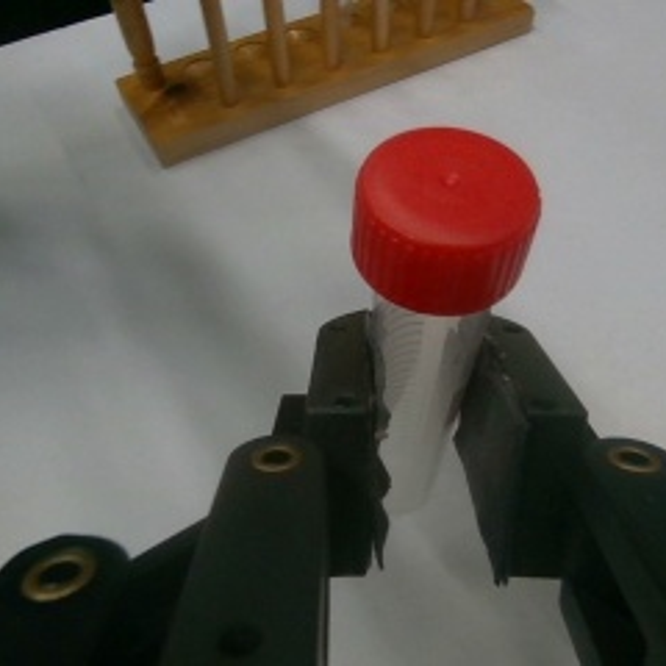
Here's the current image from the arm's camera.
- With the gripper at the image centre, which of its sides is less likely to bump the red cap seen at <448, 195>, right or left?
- left
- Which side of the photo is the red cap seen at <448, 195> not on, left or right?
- left
